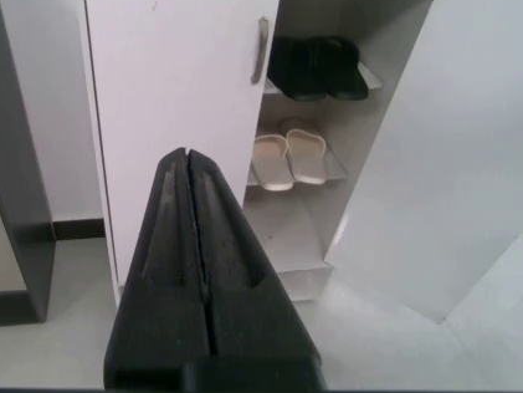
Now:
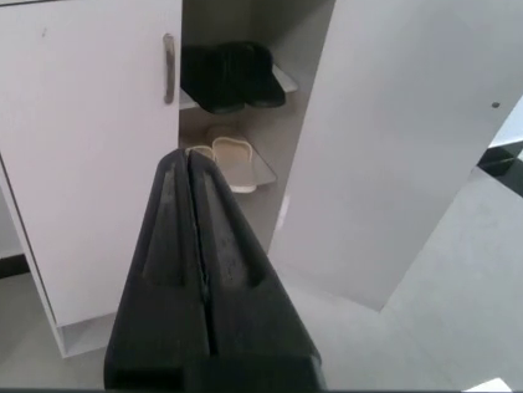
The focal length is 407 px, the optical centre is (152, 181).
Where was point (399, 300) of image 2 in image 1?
[463, 321]
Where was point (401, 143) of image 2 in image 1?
[487, 149]
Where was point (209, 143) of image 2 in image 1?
[283, 134]
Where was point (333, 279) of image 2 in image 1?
[394, 283]
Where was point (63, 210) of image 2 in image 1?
[143, 174]
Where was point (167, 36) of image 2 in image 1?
[262, 19]
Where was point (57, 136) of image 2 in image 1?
[150, 103]
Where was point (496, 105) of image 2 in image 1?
out of view
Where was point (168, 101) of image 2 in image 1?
[254, 81]
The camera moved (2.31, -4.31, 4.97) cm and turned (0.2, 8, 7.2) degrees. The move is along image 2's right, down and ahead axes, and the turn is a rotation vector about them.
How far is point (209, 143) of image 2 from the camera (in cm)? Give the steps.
Match in image 1: (283, 134)
Lens distortion: small
Corrected for the turn = (283, 134) rotated by (-0.2, -8, -7.2) degrees = (216, 125)
Parallax in y = 125 - 143 = -18 px
Pixels from centre = 125 - 181 = -56 px
Depth = (focal length · move down - pixels from centre · move ahead) / parallax = (407 · (-4.31) - (-56) · 4.97) / (-18) = (-1754.17 - (-278.32)) / (-18) = -1475.85 / (-18) = 82.0 cm
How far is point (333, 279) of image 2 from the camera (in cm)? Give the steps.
Match in image 1: (394, 283)
Lens distortion: small
Corrected for the turn = (394, 283) rotated by (-0.2, -8, -7.2) degrees = (333, 252)
Parallax in y = 252 - 279 = -27 px
Pixels from centre = 252 - 181 = 71 px
Depth = (focal length · move down - pixels from centre · move ahead) / parallax = (407 · (-4.31) - 71 · 4.97) / (-27) = (-1754.17 - 352.87) / (-27) = -2107.04 / (-27) = 78.0 cm
